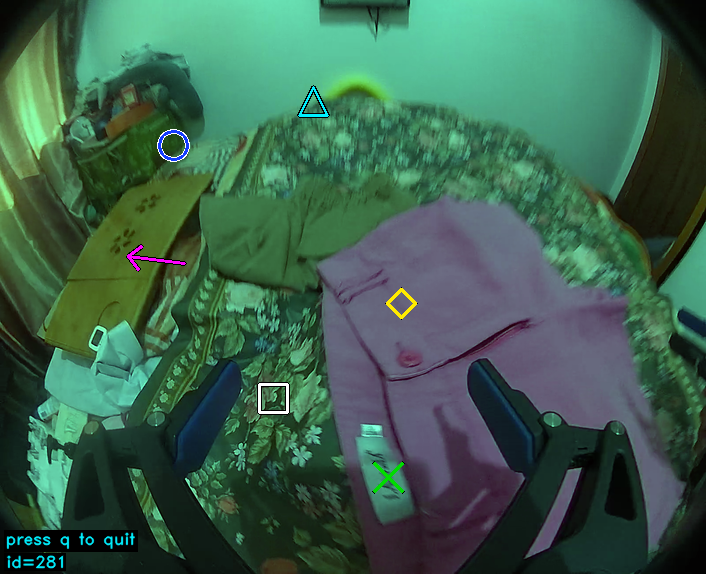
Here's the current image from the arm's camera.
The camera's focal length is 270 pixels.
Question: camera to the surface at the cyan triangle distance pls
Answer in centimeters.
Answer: 117.0 cm

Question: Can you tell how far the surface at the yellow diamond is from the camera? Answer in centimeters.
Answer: 22.9 cm

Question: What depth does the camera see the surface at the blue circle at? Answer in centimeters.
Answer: 108.8 cm

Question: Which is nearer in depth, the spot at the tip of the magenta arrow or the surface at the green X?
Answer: The surface at the green X

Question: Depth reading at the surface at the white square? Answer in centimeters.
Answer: 21.0 cm

